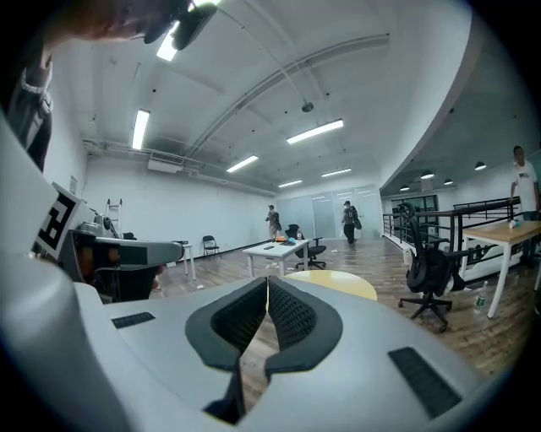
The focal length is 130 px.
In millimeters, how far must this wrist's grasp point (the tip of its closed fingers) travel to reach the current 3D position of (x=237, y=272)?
3094

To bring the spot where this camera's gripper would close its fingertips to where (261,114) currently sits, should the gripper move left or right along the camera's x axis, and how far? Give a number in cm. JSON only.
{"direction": "left", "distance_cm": 15.9}

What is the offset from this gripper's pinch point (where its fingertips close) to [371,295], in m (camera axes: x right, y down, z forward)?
(0.499, 0.336, 0.346)

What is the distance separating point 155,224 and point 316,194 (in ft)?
21.861

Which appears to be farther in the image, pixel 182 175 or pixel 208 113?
pixel 182 175

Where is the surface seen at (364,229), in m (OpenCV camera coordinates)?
(4.182, 0.663, 4.784)

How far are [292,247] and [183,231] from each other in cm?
370.9

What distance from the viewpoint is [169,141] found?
8.785 ft

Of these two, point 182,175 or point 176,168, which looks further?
point 182,175

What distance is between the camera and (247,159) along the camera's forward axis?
3243 millimetres

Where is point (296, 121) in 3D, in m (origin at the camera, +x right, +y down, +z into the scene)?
(0.727, -2.466, 2.881)

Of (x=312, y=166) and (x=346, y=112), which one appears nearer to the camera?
(x=346, y=112)

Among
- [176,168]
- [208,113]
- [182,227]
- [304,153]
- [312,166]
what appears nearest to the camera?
[208,113]

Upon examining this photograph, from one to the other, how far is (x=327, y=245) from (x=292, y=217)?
2736mm

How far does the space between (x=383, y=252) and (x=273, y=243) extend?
122.59 inches

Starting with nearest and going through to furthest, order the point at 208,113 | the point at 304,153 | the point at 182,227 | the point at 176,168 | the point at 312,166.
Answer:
the point at 208,113
the point at 176,168
the point at 182,227
the point at 304,153
the point at 312,166

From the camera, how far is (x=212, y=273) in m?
2.714

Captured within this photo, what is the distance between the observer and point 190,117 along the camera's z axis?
2114mm

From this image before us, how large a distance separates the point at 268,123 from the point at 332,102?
1647mm

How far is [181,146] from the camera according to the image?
9.912 feet

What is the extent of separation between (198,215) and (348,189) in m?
6.355

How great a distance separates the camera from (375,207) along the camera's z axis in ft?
14.942

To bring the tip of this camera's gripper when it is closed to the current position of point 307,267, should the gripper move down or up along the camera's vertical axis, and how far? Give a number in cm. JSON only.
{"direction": "down", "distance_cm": 80.6}

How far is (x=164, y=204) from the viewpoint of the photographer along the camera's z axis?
10.733ft

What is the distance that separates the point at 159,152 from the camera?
240.2 cm

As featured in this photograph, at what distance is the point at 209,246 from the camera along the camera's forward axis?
14.095ft

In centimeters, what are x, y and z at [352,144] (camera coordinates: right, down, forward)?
(310.7, -261.5, 391.8)
